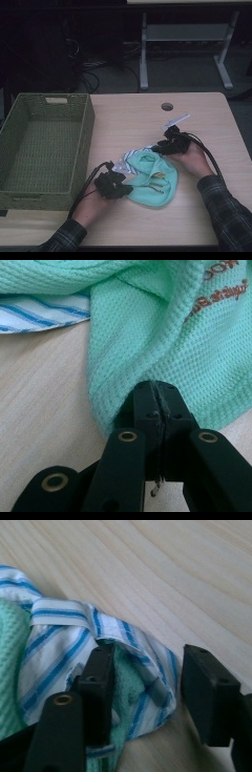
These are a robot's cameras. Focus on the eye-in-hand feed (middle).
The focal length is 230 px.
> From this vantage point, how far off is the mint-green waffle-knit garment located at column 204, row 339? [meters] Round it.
0.10 m, roughly.
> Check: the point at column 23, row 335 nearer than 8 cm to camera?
No.
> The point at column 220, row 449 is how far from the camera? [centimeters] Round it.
Around 6 cm.
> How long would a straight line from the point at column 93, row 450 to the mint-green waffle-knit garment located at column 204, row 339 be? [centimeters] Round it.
I'd say 7 cm.
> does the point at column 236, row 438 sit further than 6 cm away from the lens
Yes.
